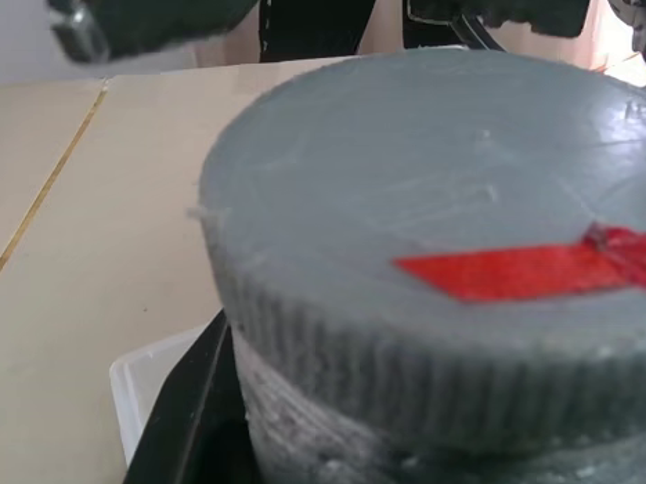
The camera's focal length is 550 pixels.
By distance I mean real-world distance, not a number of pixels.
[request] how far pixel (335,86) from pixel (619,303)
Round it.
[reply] Approximately 4cm
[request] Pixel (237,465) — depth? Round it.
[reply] Approximately 6cm
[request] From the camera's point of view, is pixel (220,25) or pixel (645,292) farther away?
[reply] Pixel (220,25)
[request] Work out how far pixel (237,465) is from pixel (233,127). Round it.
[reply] Approximately 4cm
